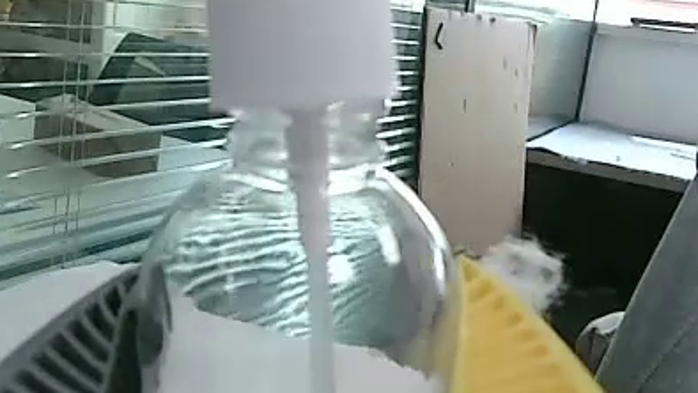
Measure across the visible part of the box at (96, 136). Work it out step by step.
Actual span ≈ 5.8 cm
Edges: (85, 168), (106, 110)
Apparent span = √((106 - 85)² + (168 - 110)²) = 62 px
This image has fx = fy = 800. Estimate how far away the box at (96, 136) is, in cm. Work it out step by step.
Distance = focal length · actual span / apparent span = 800 · 5.8 / 62 = 74.8 cm
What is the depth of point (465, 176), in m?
1.38
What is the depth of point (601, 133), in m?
1.78
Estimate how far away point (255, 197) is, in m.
0.10
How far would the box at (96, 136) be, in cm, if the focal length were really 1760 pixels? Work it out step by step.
Distance = focal length · actual span / apparent span = 1760 · 5.8 / 62 = 164.6 cm
